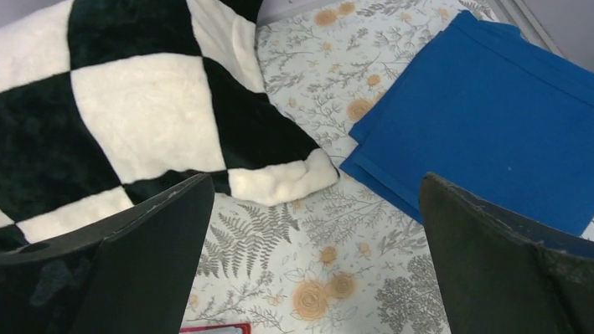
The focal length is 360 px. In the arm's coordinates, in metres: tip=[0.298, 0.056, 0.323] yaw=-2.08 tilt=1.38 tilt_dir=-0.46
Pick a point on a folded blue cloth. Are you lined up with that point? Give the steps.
Folded blue cloth: pixel (503, 117)
Spot straight below the gripper: (378, 280)
Error right in the picture ≈ 0.171 m
Error up in the picture ≈ 0.182 m
Picture right, in the arm's axes = (cos(yaw), sin(yaw)) = (cos(-2.08), sin(-2.08)) = (-0.487, -0.873)
Picture up, in the arm's axes = (-sin(yaw), cos(yaw)) = (0.873, -0.487)
Move = error right × picture right + error up × picture up = 0.171 × (-0.487, -0.873) + 0.182 × (0.873, -0.487) = (0.076, -0.238) m
New position = tip + move = (0.298, 0.056) + (0.076, -0.238) = (0.374, -0.182) m
Distance to move = √(0.076² + (-0.238)²) = 0.250 m
Lined up (within 0.02 m)? 0.250 ≥ 0.02, so no
